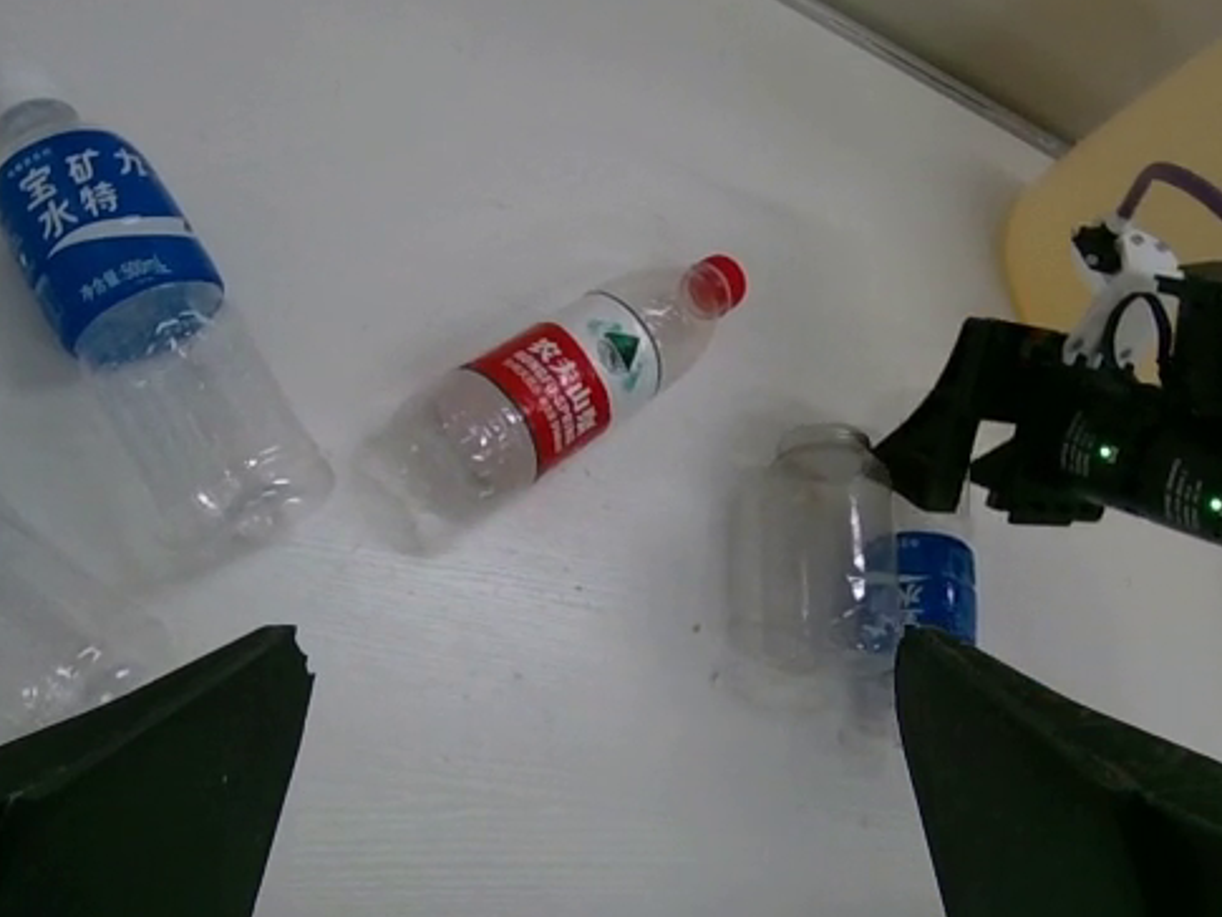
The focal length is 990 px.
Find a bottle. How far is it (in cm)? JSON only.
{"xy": [119, 273], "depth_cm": 36.1}
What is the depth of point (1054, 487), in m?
0.492
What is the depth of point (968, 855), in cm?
11.8
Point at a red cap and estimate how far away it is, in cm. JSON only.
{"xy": [724, 265], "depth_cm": 54.3}
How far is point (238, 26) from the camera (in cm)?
47.9
